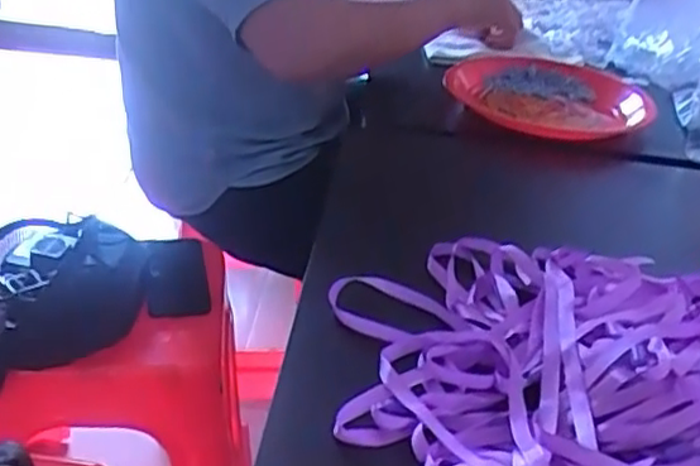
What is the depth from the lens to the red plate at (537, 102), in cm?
96.6
